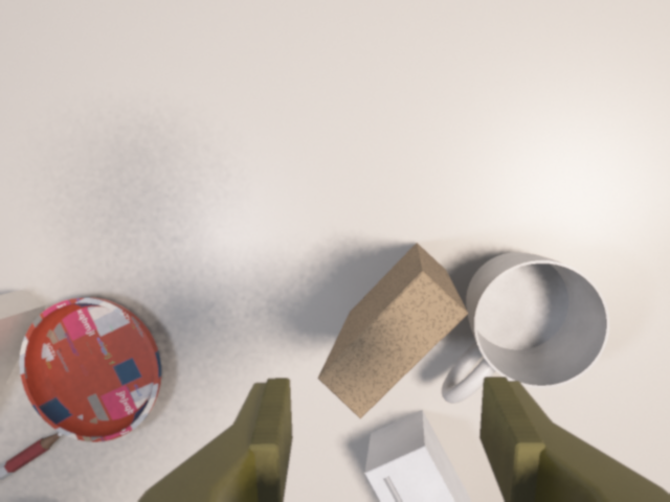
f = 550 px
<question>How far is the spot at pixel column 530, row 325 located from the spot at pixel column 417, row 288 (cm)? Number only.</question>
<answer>16.6</answer>
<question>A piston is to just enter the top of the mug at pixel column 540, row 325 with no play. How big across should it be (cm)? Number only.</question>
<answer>6.9</answer>
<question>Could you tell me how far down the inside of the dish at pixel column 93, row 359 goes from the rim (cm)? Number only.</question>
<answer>1.6</answer>
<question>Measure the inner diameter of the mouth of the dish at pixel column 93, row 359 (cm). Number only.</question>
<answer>9.9</answer>
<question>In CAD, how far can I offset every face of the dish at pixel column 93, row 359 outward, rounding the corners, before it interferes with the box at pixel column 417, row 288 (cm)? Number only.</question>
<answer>13.8</answer>
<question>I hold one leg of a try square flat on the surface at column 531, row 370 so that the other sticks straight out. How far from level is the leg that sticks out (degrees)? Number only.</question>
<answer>1</answer>
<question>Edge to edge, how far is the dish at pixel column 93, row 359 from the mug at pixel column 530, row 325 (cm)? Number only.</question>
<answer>19.5</answer>
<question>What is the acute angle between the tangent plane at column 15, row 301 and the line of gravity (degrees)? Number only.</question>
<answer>0</answer>
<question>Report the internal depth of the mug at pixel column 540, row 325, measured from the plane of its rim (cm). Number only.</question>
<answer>6.4</answer>
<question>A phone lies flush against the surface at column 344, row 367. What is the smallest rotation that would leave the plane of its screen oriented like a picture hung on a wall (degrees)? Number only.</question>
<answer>90</answer>
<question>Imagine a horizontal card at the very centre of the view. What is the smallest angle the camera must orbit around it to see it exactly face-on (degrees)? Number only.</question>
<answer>10</answer>
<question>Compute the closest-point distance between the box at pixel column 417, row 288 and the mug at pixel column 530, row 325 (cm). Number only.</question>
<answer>1.7</answer>
